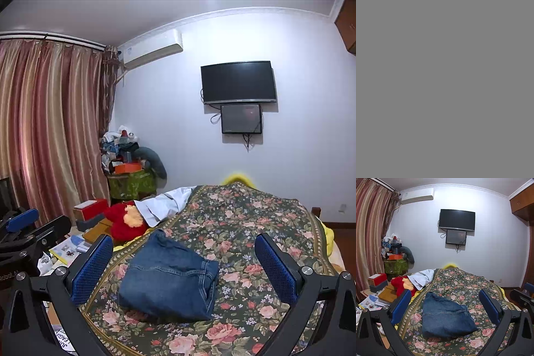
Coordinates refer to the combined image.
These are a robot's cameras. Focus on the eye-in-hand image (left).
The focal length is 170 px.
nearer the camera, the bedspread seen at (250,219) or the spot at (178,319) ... spot at (178,319)
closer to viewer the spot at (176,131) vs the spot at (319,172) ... spot at (319,172)
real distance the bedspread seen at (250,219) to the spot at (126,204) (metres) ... 0.66
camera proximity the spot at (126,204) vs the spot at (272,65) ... spot at (126,204)
